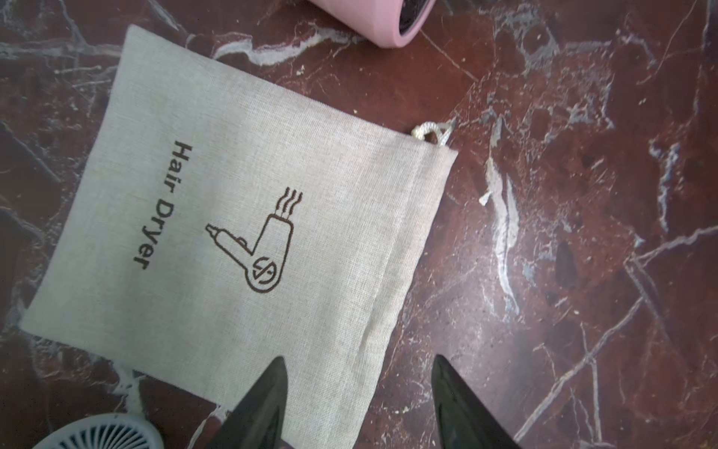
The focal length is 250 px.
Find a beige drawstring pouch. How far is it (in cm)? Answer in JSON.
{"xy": [240, 247], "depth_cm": 18.2}
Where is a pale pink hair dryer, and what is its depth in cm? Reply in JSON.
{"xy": [390, 21], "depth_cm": 13.2}
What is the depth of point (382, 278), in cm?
17.4
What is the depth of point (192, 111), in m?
0.185
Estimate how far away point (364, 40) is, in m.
0.183
